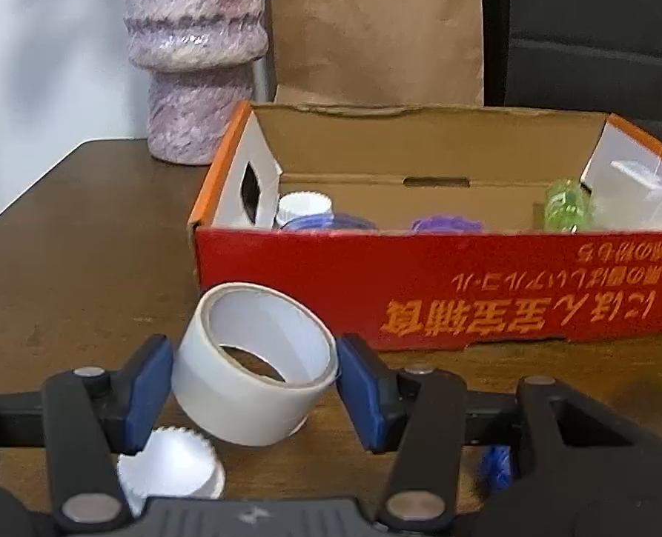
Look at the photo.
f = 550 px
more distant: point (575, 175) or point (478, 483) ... Point (575, 175)
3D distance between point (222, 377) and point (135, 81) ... 53cm
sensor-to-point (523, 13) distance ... 42cm
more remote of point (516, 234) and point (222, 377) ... Point (516, 234)
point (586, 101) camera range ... 46cm
